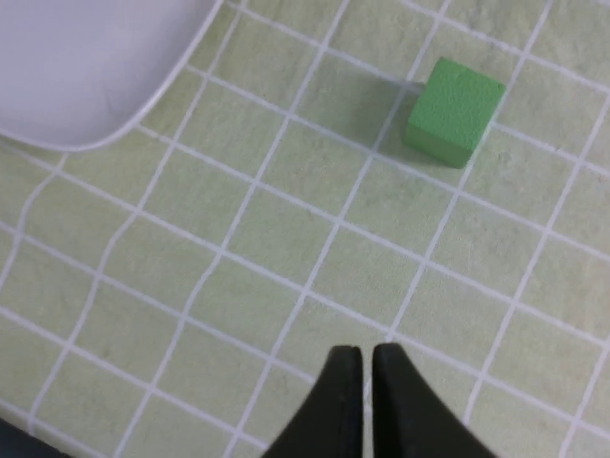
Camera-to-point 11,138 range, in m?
0.323 metres
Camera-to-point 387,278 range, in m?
0.291 metres
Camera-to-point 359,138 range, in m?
0.301 metres
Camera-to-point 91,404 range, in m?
0.299 metres
